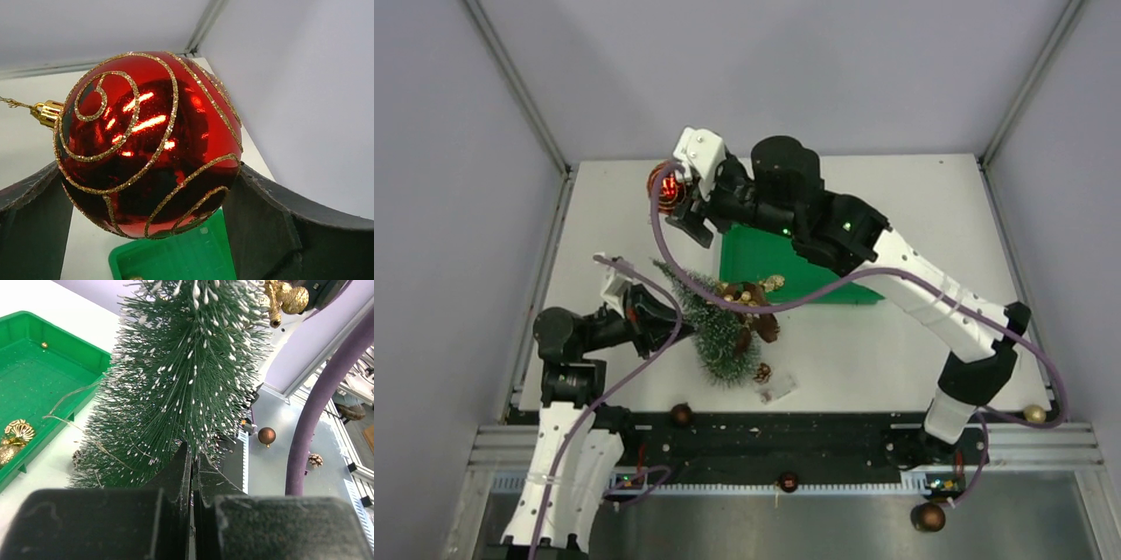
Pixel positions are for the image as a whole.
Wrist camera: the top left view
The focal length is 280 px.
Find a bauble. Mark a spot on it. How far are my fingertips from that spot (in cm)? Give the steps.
Where the fingertips would meet: pixel (149, 159), depth ≈ 14.9 cm
Bauble: pixel (146, 144), depth ≈ 8.6 cm
Ahead = object depth - fingertip depth = 8.6 - 14.9 = -6.3 cm
Right of the fingertips ≈ 0.1 cm
Down from the fingertips ≈ -1.3 cm
Distance = √(ahead² + right² + down²) = √((-6.3)² + 0.1² + (-1.3)²) = 6.4 cm
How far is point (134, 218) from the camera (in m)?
0.091
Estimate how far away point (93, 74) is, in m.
0.100
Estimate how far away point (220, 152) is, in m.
0.093
